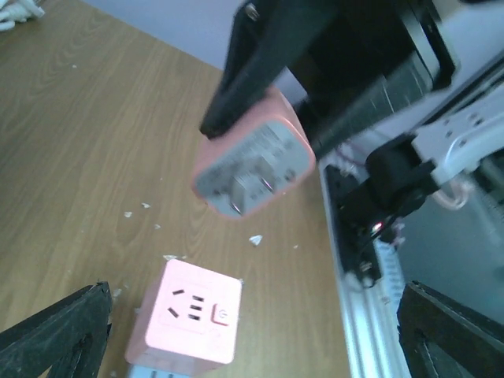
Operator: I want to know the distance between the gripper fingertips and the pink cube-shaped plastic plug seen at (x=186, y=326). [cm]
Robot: It measures 12.0 cm.
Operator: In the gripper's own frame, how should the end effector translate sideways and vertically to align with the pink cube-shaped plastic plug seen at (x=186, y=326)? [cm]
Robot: You'd move 4.2 cm left and 8.9 cm down.
